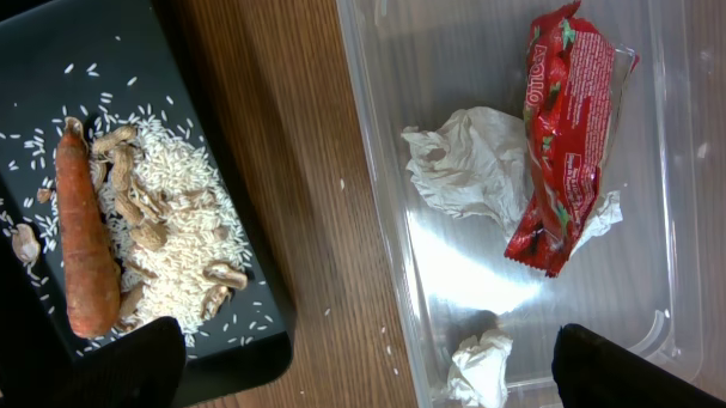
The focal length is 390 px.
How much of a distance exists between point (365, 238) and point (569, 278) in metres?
0.139

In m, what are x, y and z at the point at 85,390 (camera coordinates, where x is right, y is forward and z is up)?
(-0.046, 0.065, -0.031)

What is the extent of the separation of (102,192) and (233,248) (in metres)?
0.094

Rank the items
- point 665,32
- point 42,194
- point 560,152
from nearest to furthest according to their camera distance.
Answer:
point 560,152
point 665,32
point 42,194

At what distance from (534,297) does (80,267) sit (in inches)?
11.33

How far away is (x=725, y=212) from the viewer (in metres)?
0.244

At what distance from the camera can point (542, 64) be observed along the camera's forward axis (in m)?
0.193

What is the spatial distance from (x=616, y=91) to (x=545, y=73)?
0.042 m

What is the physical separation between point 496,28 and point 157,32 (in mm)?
205

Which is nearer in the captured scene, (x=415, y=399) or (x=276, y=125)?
(x=276, y=125)

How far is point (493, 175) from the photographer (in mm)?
205

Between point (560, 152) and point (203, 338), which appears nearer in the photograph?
point (560, 152)

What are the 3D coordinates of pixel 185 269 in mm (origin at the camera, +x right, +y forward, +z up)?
(-115, 255, -43)

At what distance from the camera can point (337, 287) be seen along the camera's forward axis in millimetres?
265

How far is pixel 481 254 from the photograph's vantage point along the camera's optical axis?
25.4 centimetres

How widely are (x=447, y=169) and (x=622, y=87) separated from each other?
10.3 cm

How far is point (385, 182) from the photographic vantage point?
0.249m

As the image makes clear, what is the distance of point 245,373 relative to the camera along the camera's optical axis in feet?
0.824

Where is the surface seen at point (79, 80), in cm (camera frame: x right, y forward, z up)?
(-17.7, 24.3, 7.7)

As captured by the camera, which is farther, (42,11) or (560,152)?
(42,11)

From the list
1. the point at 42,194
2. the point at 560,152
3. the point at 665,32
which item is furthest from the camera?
the point at 42,194

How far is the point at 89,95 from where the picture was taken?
245 millimetres

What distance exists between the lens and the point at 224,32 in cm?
23.7
